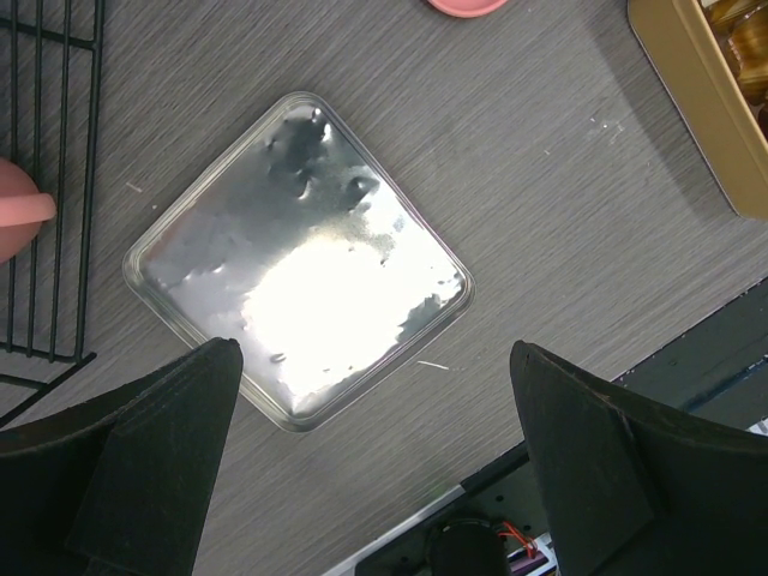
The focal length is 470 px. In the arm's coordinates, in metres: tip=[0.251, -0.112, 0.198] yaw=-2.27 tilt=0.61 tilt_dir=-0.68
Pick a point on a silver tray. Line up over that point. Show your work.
Silver tray: pixel (294, 252)
Going straight down, the gripper lands at: (379, 245)
Error right in the picture ≈ -0.059 m
Error up in the picture ≈ -0.005 m
Picture right, in the arm's axes = (cos(yaw), sin(yaw)) = (cos(-2.27), sin(-2.27)) = (-0.644, -0.765)
Picture up, in the arm's axes = (-sin(yaw), cos(yaw)) = (0.765, -0.644)
Move = error right * picture right + error up * picture up = -0.059 * (-0.644, -0.765) + (-0.005) * (0.765, -0.644) = (0.034, 0.048) m
Target = tip + move = (0.251, -0.112) + (0.034, 0.048) = (0.285, -0.064) m
Length of the move = sqrt(0.034^2 + 0.048^2) = 0.059 m
Lined up before the move (within 0.02 m)? 0.059 >= 0.02, so no
